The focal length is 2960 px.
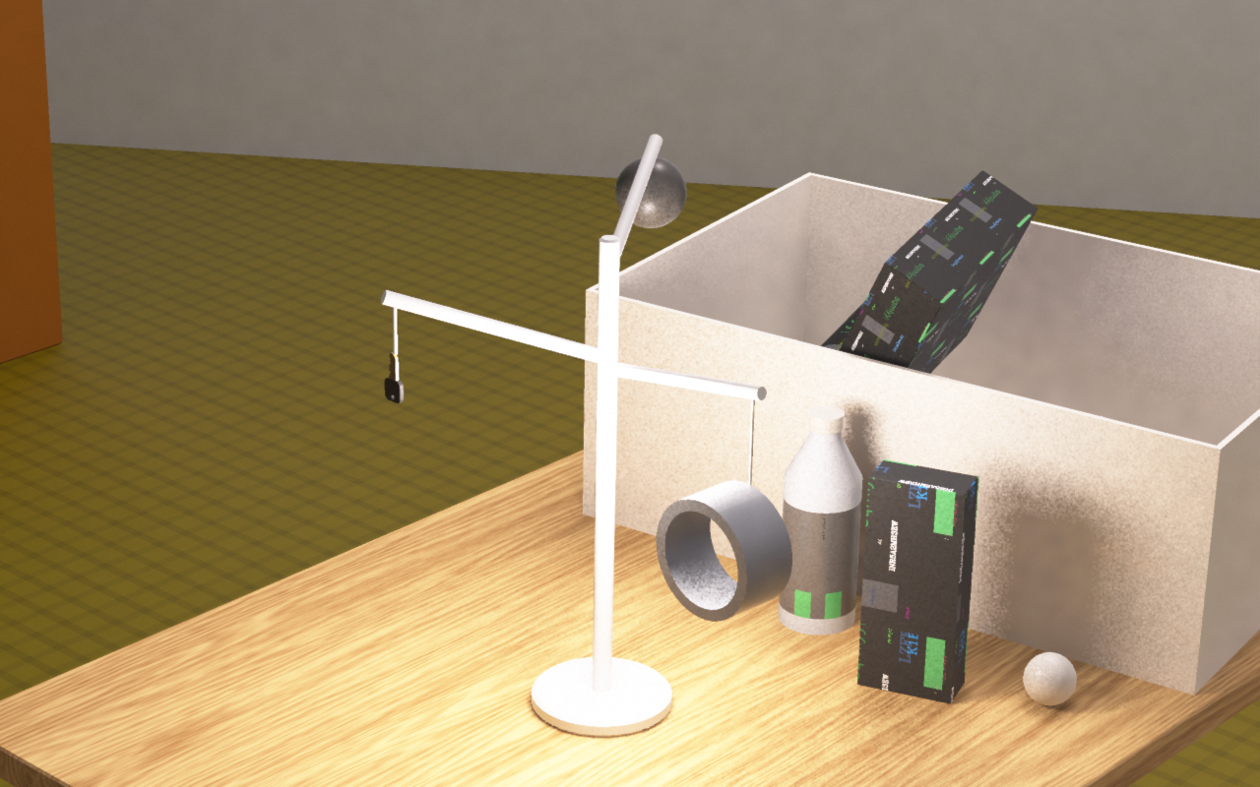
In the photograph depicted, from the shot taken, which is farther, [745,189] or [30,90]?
[745,189]

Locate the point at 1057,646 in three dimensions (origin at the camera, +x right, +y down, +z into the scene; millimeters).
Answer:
(358, 212, 2477)

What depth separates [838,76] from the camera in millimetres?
5367

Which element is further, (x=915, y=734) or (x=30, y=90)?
(x=30, y=90)

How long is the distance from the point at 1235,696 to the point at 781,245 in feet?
2.329

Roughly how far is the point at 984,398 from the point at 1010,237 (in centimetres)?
17.2

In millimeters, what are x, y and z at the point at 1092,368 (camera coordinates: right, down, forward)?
(441, -24, 2830)

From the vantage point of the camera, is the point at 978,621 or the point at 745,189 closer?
the point at 978,621

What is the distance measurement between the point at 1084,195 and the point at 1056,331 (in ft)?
8.543

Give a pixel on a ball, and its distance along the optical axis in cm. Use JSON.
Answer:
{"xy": [1049, 679], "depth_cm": 237.4}

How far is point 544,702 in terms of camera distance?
2358 millimetres

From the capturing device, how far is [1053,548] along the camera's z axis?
8.031 ft

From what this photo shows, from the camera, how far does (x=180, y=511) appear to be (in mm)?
4142

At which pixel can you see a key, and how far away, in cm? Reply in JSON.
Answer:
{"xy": [393, 382], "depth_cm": 223.1}

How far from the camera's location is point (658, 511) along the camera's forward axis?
8.745 feet

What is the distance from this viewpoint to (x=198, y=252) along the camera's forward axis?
509.6 cm

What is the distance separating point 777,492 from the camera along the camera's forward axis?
2.585m

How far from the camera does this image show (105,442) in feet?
14.285

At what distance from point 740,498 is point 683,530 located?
6.4cm
